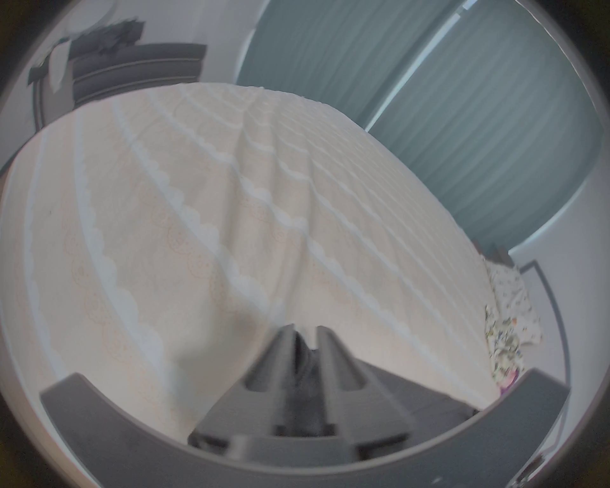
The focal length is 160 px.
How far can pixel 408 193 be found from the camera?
49.0 centimetres

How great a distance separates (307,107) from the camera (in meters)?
0.552

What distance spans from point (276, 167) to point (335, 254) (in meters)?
0.136

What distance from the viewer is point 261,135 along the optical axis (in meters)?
0.239

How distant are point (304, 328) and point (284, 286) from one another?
1.40 inches

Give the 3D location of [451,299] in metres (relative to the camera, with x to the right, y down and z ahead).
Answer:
(0.312, 0.117, 0.268)

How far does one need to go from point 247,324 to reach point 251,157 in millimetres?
194

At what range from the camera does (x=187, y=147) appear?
0.159 meters

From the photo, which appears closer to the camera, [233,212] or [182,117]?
[233,212]

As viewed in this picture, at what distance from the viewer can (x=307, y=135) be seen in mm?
337

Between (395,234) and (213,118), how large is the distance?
37.9cm

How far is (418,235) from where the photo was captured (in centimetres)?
33.0

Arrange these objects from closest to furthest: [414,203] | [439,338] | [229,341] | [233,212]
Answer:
[229,341] → [233,212] → [439,338] → [414,203]

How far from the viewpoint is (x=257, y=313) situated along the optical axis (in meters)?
0.108

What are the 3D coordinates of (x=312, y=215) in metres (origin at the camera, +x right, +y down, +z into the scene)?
(0.009, -0.033, 0.187)

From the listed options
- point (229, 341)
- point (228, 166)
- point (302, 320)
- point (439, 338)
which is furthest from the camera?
point (439, 338)

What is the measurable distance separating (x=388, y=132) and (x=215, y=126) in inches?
53.94

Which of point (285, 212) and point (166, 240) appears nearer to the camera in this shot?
point (166, 240)

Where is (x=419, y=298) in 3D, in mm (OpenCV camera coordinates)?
(171, 81, 207)

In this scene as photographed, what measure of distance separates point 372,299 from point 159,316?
18.5 cm

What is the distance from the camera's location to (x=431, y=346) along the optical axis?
16.8 centimetres

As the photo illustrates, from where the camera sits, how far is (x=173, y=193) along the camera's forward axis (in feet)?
0.400

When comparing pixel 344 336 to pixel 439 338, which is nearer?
pixel 344 336
